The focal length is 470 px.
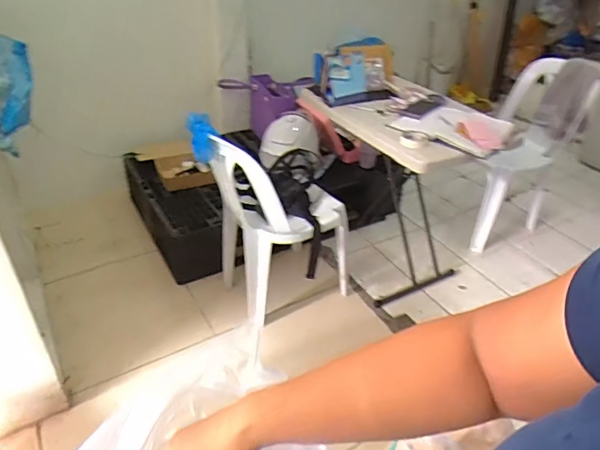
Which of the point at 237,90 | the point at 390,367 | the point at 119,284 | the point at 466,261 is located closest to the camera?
the point at 390,367

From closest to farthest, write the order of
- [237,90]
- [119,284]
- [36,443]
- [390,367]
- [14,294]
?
[390,367], [14,294], [36,443], [119,284], [237,90]

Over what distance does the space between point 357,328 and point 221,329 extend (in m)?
0.541

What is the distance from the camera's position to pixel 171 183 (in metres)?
2.076

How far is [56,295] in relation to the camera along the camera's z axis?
1836mm

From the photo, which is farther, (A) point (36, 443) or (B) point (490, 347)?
(A) point (36, 443)

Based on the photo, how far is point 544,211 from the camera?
8.121ft

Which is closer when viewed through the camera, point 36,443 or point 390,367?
point 390,367

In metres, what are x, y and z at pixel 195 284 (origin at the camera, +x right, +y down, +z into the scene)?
(-0.429, 0.242, 1.944)

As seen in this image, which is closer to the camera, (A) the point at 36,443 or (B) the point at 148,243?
(A) the point at 36,443

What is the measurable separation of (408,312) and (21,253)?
5.021ft

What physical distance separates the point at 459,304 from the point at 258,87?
1.423 meters

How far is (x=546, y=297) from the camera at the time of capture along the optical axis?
313 mm

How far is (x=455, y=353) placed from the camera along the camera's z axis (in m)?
0.367

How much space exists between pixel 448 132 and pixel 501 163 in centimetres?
56.5

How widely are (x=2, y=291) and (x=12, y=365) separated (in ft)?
0.791

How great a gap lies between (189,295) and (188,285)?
4.3 centimetres

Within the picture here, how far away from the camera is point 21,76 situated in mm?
1460

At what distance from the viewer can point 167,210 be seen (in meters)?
1.898

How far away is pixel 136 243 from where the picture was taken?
2.311m

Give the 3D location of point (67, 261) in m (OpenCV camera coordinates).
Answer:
(-1.040, 0.162, 2.123)

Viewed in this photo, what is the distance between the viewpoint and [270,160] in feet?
6.676

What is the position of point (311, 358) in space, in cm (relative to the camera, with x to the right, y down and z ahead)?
(4.7, 51.1, 182.4)
